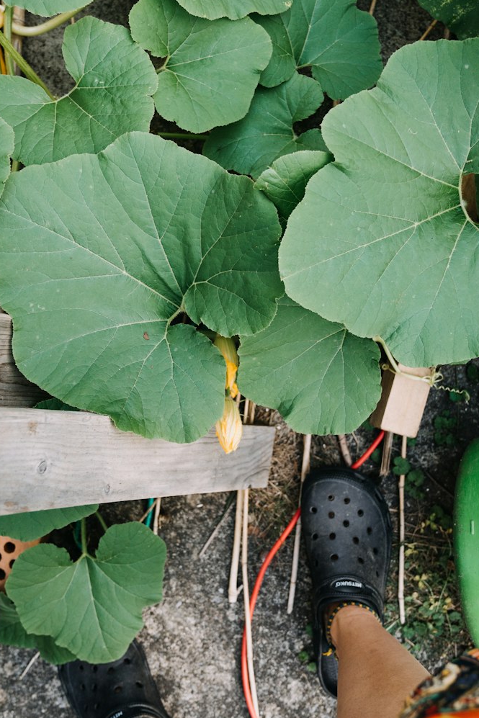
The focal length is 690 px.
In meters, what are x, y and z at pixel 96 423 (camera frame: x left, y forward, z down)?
(0.30, 1.50, 0.13)

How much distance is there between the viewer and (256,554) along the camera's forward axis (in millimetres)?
2338

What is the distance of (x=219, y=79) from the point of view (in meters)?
1.66

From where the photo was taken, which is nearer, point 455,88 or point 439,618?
point 455,88

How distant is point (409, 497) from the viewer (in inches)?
90.4

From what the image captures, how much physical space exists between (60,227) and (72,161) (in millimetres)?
141

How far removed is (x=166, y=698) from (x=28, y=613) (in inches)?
26.5

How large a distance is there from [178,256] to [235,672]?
1.51 meters

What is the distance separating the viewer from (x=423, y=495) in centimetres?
229

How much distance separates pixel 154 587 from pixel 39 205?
1.10 meters

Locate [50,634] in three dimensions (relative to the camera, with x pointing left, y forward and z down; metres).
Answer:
(0.51, 1.96, 0.74)

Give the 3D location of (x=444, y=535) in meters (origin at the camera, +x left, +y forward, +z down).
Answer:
(-0.65, 2.28, 0.56)

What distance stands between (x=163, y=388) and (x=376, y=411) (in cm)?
84

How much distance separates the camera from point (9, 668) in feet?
7.80

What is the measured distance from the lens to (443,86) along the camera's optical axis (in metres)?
1.39

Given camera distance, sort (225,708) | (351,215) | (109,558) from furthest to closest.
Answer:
1. (225,708)
2. (109,558)
3. (351,215)

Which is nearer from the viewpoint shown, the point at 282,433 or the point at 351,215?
the point at 351,215

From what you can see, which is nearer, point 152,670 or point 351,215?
point 351,215

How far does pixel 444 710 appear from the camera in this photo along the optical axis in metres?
0.80

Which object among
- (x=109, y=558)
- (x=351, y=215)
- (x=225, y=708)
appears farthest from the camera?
(x=225, y=708)

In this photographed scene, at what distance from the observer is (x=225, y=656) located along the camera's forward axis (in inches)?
92.5

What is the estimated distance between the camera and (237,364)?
1718mm

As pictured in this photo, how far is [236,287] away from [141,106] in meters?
0.50
